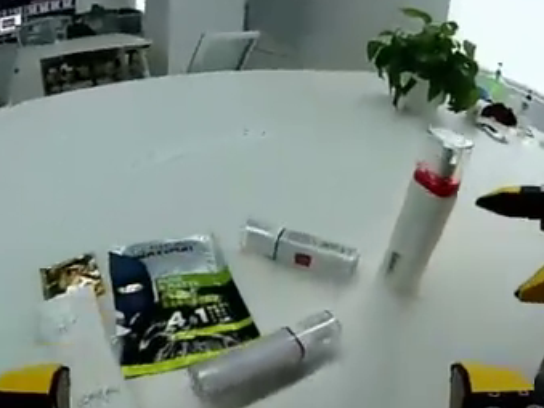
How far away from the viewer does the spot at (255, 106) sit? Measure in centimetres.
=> 82.2 centimetres from the camera.
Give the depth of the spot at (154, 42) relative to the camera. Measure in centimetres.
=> Approximately 274.0 centimetres.
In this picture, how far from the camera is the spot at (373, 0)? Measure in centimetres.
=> 241.7 centimetres or so.
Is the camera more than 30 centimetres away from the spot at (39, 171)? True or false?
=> True
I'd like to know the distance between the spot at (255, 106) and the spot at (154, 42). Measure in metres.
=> Around 2.509 metres.
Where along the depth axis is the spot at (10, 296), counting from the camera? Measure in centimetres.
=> About 25.6 centimetres.
